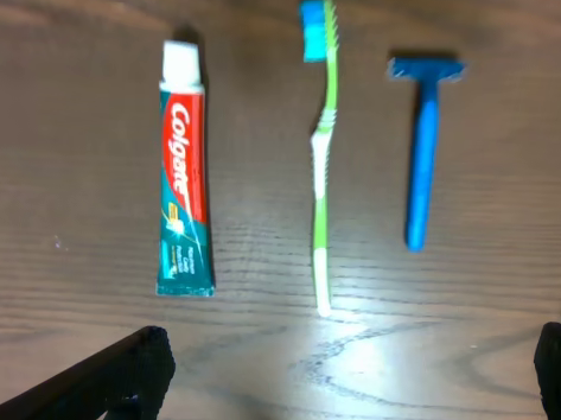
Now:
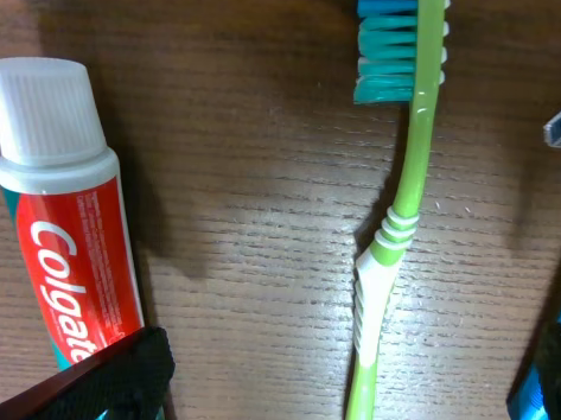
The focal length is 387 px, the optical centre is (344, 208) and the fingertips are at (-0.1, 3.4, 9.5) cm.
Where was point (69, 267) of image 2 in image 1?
[184, 130]
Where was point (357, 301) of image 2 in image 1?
[311, 156]
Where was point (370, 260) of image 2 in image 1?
[316, 133]
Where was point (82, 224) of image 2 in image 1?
[192, 109]
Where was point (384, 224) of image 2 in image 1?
[322, 117]
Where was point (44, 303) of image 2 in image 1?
[168, 149]
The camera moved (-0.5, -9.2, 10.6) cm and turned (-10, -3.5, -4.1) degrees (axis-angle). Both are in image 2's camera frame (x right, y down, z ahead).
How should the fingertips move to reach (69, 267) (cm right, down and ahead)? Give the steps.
In image 1: (184, 130)
Lens distortion: small
Corrected for the turn = (184, 130) rotated by (10, 3.5, 4.1) degrees = (212, 48)
Disparity in y = 48 - 267 = -219 px
Pixels from centre = 48 - 208 = -160 px
Depth = (focal length * move down - pixels from centre * move ahead) / disparity = (387 * (-9.2) - (-160) * 10.6) / (-219) = (-3560.4 - (-1696)) / (-219) = -1864.4 / (-219) = 8.5 cm
Right of the camera = (x - centre x) * depth / focal length = (69 - 344) * 8.5 / 387 = -6.0 cm
Down from the camera = (y - centre y) * depth / focal length = (267 - 208) * 8.5 / 387 = 1.3 cm
From the fingertips = (right, down, depth) - fingertips = (-6.0, 1.3, 8.5) - (-0.1, 3.4, 9.5) = (-5.9, -2.1, -1.0) cm
Between the fingers? no
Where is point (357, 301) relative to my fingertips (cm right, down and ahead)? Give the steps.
In image 1: (311, 156)
Lens distortion: small
Corrected for the turn = (311, 156) rotated by (10, 3.5, 4.1) degrees = (340, 84)
Disparity in y = 84 - 301 = -217 px
Pixels from centre = 84 - 208 = -124 px
Depth = (focal length * move down - pixels from centre * move ahead) / disparity = (387 * (-9.2) - (-124) * 10.6) / (-217) = (-3560.4 - (-1314.4)) / (-217) = -2246 / (-217) = 10.4 cm
Right of the camera = (x - centre x) * depth / focal length = (357 - 344) * 10.4 / 387 = 0.3 cm
Down from the camera = (y - centre y) * depth / focal length = (301 - 208) * 10.4 / 387 = 2.5 cm
From the fingertips = (right, down, depth) - fingertips = (0.3, 2.5, 10.4) - (-0.1, 3.4, 9.5) = (0.4, -0.9, 0.9) cm
Between the fingers? maybe
